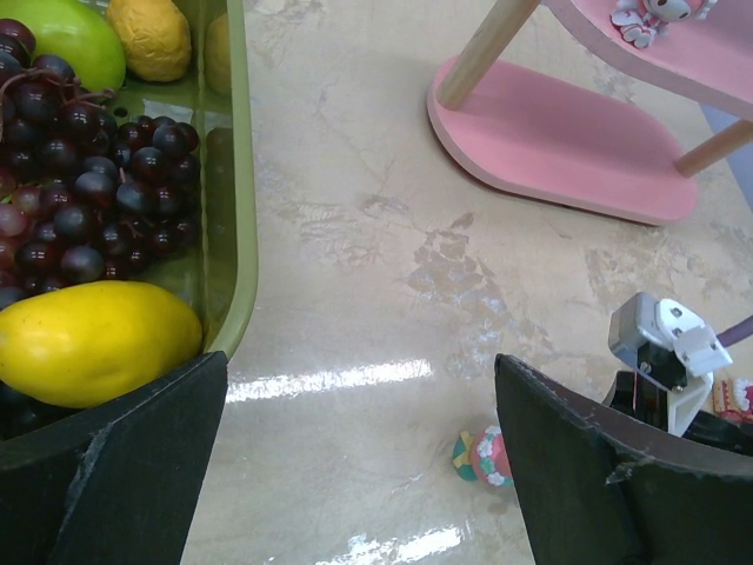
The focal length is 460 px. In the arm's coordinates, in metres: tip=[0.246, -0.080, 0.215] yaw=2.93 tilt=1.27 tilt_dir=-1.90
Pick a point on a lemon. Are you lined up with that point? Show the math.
Lemon: pixel (153, 30)
Where the gripper would land if lowered straight down: (266, 429)
Offset right in the picture ≈ -0.115 m
Offset up in the picture ≈ 0.260 m
Picture right, in the arm's axes = (cos(yaw), sin(yaw)) = (cos(2.93), sin(2.93)) = (-0.978, 0.210)
Picture up, in the arm's axes = (-sin(yaw), cos(yaw)) = (-0.210, -0.978)
Move = offset right * picture right + offset up * picture up = -0.115 * (-0.978, 0.210) + 0.260 * (-0.210, -0.978) = (0.058, -0.278) m
Goal = tip + move = (0.246, -0.080) + (0.058, -0.278) = (0.304, -0.358) m
Length of the move = sqrt(0.058^2 + (-0.278)^2) = 0.284 m
Lined up (within 0.02 m)? 0.284 >= 0.02, so no
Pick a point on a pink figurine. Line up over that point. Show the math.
Pink figurine: pixel (641, 20)
Where the gripper would land if lowered straight down: (266, 429)
Offset right in the picture ≈ 0.204 m
Offset up in the picture ≈ 0.261 m
Picture right, in the arm's axes = (cos(yaw), sin(yaw)) = (cos(2.93), sin(2.93)) = (-0.978, 0.210)
Picture up, in the arm's axes = (-sin(yaw), cos(yaw)) = (-0.210, -0.978)
Move = offset right * picture right + offset up * picture up = 0.204 * (-0.978, 0.210) + 0.261 * (-0.210, -0.978) = (-0.254, -0.212) m
Goal = tip + move = (0.246, -0.080) + (-0.254, -0.212) = (-0.008, -0.292) m
Length of the move = sqrt((-0.254)^2 + (-0.212)^2) = 0.331 m
Lined up before moving (within 0.02 m)? 0.331 >= 0.02, so no
